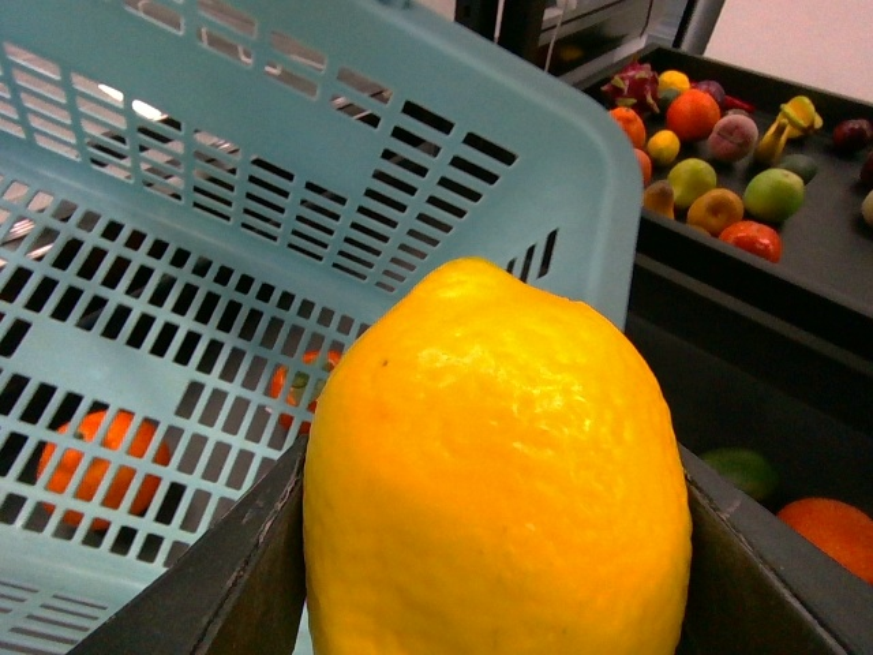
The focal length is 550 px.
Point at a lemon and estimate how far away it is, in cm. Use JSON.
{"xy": [495, 501], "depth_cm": 6.5}
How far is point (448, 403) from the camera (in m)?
0.068
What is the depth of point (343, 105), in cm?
24.8
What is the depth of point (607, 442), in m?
0.068
